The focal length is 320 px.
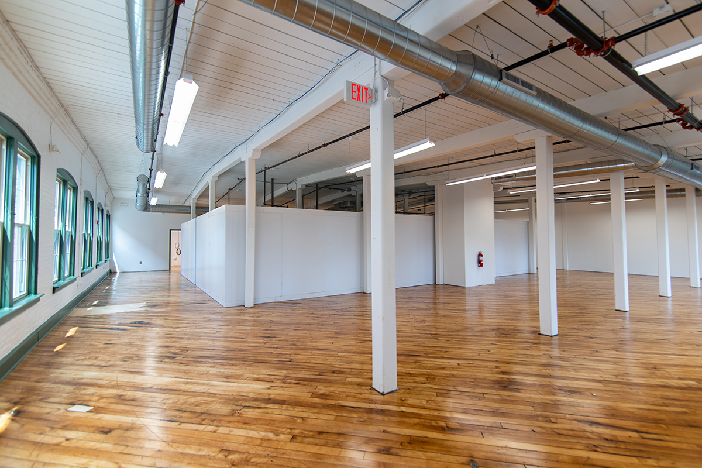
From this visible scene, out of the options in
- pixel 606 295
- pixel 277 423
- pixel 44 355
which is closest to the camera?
pixel 277 423

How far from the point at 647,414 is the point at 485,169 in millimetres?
6952

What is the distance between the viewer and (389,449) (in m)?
2.23

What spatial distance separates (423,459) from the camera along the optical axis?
2.13 metres

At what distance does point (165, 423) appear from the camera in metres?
2.55

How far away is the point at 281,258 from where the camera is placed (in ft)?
25.8

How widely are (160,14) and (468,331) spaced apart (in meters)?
5.43

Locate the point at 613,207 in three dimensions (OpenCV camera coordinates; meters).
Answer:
(5.82, -0.59, 7.11)

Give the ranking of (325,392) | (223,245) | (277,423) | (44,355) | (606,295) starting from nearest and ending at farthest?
(277,423)
(325,392)
(44,355)
(223,245)
(606,295)

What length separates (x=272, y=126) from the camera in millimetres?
5844

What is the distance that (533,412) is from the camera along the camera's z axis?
2.74 meters

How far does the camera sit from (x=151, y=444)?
2.28 meters

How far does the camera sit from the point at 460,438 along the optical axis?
2.37 meters

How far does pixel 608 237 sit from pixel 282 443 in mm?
16911

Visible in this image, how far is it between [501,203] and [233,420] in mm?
16316

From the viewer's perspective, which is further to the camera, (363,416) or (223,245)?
(223,245)

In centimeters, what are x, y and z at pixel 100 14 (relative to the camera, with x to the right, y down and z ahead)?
(-240, -210, 307)

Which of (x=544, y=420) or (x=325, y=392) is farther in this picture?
(x=325, y=392)

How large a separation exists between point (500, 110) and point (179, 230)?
59.6ft

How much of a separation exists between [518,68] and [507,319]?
4300 millimetres

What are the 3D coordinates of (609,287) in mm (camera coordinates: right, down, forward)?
(8099, 1678, 10055)

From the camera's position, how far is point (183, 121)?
13.0ft

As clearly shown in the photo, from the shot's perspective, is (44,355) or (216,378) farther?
(44,355)
